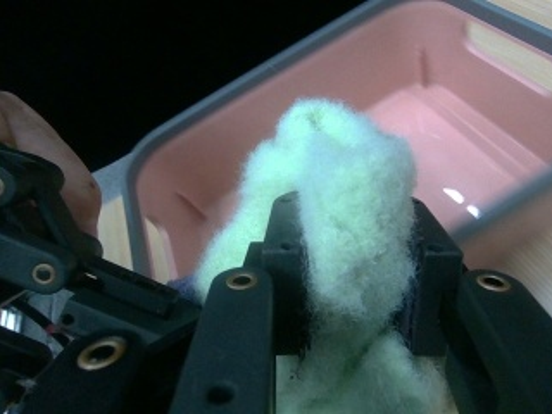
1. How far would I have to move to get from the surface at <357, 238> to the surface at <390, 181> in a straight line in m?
0.015 m
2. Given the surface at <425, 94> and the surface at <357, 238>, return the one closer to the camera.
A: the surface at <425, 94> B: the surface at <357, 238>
B
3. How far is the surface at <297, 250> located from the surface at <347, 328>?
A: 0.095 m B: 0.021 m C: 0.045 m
B
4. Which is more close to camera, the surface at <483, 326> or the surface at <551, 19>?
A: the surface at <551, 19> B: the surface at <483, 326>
B
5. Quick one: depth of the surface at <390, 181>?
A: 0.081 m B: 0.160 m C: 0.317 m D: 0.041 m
A
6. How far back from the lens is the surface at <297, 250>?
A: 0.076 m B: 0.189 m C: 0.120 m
A
